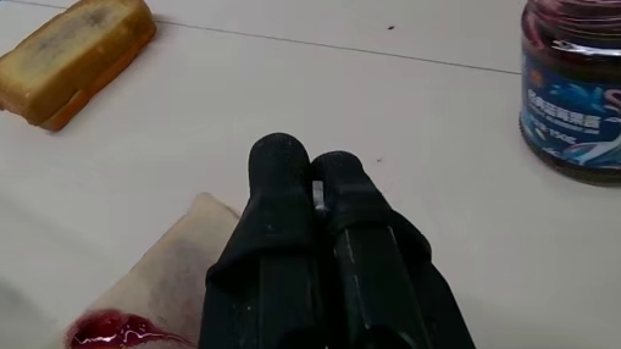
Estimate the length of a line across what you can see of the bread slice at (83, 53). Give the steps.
Physical size ≈ 13.5 cm
Edge pixels: (7, 109), (147, 7)
Apparent size = √((147 - 7)² + (109 - 7)²) = 173 px
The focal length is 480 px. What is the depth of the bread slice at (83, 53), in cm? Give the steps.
Distance = focal length · physical size / apparent size = 480 · 13.5 / 173 = 37.5 cm
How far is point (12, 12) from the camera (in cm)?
60.9
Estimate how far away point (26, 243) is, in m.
0.278
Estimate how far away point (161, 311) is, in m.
0.203
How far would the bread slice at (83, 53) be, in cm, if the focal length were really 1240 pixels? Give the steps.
Distance = focal length · physical size / apparent size = 1240 · 13.5 / 173 = 96.8 cm
